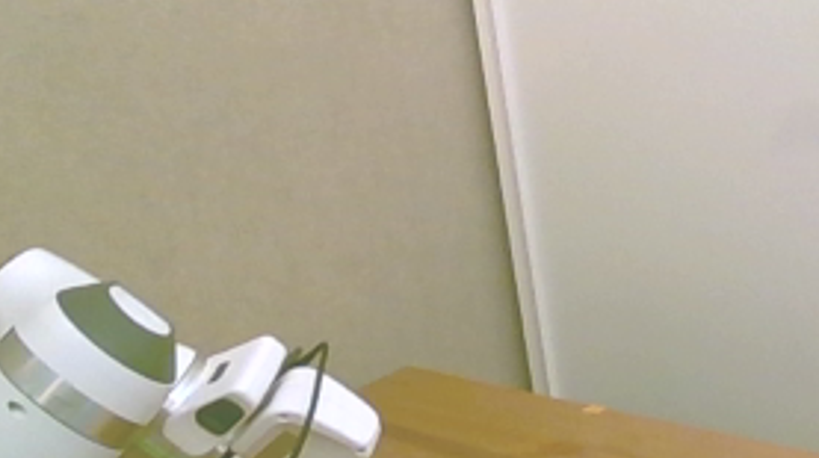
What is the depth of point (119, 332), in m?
0.668
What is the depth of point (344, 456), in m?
0.778
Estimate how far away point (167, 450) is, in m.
0.761
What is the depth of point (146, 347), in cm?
67.7
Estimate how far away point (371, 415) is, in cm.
78.9
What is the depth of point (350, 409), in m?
0.779
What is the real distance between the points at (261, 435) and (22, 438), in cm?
16.0
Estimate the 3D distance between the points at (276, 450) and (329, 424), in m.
0.052
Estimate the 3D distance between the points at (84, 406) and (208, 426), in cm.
11.1
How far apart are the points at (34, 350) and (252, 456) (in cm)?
18.0
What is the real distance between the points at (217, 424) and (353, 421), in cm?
8.6
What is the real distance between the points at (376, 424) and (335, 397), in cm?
3.4
